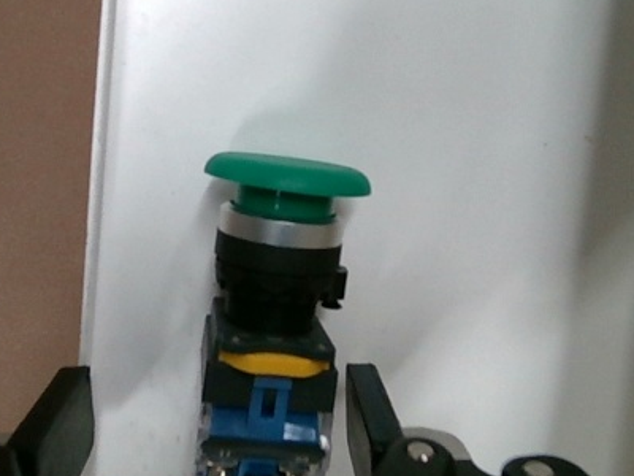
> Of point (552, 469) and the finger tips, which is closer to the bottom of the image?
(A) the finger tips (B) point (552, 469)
B
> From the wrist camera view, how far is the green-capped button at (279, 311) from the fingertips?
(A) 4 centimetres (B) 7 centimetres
A
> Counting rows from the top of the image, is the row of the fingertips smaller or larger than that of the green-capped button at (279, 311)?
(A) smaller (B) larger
B
